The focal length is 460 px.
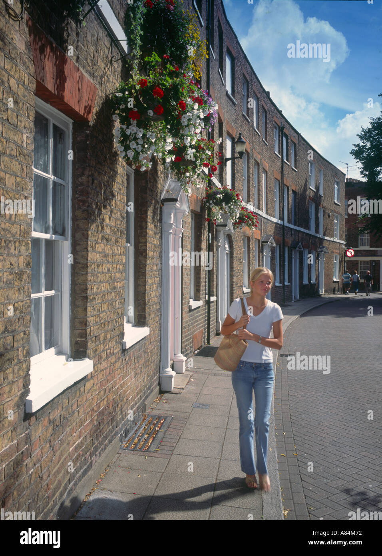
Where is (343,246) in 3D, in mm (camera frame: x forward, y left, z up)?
(40031, -13349, 2789)

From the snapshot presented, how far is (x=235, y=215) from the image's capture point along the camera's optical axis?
1179cm

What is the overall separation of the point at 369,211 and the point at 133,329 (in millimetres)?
28181

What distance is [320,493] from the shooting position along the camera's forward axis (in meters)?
3.94

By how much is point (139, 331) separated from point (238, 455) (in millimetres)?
1869

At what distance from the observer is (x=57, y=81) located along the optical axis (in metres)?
3.10

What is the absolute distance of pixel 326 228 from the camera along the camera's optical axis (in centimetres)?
3534

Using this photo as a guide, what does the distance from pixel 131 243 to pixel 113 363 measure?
70.6 inches

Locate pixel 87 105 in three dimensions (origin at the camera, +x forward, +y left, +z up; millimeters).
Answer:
(3689, 836, 1395)

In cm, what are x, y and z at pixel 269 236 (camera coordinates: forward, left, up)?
(1966, -340, 180)

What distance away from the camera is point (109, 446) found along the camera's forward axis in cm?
434

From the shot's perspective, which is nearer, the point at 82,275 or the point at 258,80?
the point at 82,275

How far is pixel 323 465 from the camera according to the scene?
4.53 metres

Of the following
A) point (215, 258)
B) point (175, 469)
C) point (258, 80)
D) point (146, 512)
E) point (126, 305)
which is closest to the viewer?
point (146, 512)

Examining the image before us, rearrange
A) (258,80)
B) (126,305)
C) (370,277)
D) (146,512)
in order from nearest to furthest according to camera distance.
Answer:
(146,512) → (126,305) → (258,80) → (370,277)

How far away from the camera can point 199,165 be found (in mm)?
5699

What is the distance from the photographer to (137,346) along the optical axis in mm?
5496

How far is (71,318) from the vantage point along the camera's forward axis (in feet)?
12.2

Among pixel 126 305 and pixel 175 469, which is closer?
pixel 175 469

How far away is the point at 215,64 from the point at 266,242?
887 centimetres

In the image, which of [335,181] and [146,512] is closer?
[146,512]

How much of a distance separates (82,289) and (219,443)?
7.88ft
